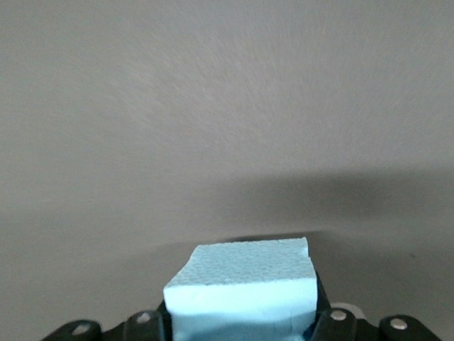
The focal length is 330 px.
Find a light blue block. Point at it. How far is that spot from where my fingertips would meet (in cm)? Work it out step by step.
Where the fingertips would meet: at (251, 301), depth ≈ 16.4 cm
Light blue block: at (241, 300), depth ≈ 11.7 cm
Forward = object depth - fingertip depth = 11.7 - 16.4 = -4.7 cm
Right of the fingertips ≈ 0.0 cm
Down from the fingertips ≈ -1.8 cm
Total distance = √(forward² + right² + down²) = √((-4.7)² + 0.0² + (-1.8)²) = 5.0 cm
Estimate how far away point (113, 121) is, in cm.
19.9
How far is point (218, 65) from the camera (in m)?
0.194
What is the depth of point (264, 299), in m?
0.117
